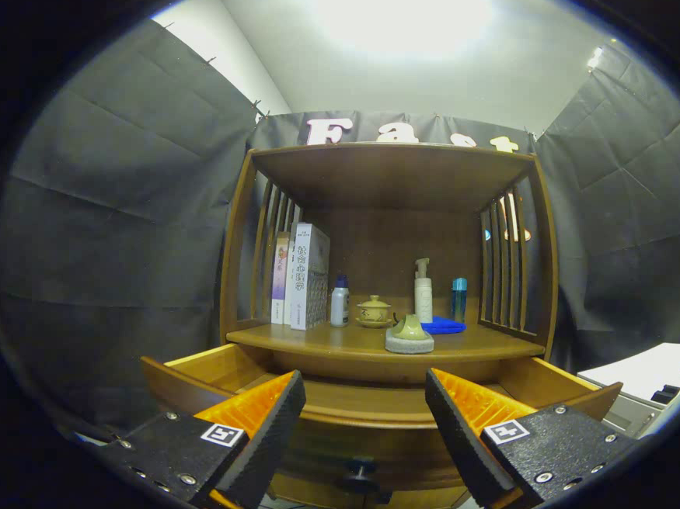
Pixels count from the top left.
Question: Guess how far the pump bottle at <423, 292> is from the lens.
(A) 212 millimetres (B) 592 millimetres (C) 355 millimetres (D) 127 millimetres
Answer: B

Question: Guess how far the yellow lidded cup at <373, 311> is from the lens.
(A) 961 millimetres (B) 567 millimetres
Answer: B

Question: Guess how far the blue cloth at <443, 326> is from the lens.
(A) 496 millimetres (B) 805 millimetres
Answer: A

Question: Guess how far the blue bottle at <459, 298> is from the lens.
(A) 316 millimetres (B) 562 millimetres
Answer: B

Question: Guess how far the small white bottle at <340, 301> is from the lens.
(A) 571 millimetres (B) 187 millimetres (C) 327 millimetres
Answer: A

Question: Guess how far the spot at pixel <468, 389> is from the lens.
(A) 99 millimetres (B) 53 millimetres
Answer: A

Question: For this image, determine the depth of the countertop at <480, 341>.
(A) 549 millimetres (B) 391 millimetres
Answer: B

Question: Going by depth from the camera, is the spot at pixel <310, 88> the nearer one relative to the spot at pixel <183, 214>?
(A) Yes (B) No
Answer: B

